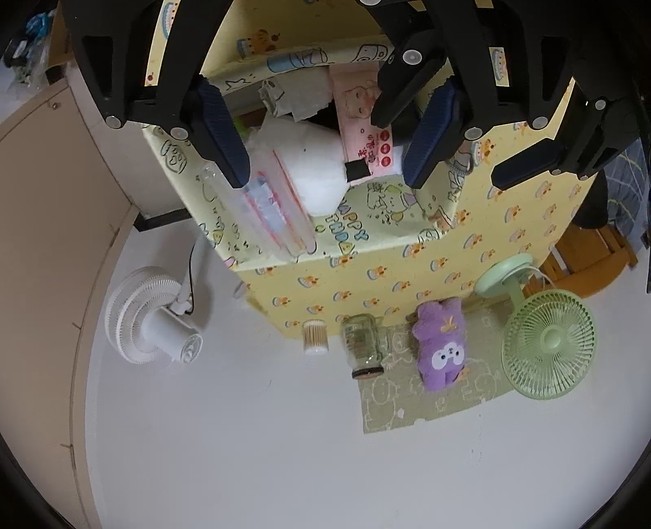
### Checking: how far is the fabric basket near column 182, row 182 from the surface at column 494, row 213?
0.408 m

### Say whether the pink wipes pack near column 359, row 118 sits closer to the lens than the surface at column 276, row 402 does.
Yes

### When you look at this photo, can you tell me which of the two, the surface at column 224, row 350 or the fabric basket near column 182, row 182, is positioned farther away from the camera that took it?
The surface at column 224, row 350

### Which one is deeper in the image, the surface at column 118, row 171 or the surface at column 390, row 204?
The surface at column 118, row 171

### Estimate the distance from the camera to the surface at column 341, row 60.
0.094 m

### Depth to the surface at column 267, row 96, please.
0.129 m

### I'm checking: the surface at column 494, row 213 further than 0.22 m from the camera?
Yes

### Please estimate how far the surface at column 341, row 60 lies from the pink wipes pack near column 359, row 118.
0.063 m

